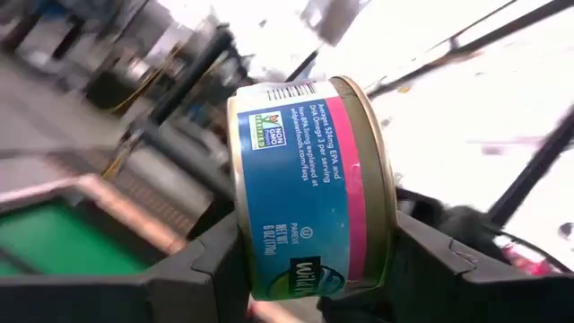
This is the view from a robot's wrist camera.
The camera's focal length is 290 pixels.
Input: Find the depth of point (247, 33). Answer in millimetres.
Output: 3794 millimetres.
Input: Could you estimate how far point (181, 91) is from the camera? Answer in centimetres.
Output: 94.0 centimetres.
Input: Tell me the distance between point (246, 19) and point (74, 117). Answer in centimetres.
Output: 232.9 centimetres.
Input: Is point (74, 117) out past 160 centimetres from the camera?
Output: Yep.
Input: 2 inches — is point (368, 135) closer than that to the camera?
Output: Nope.
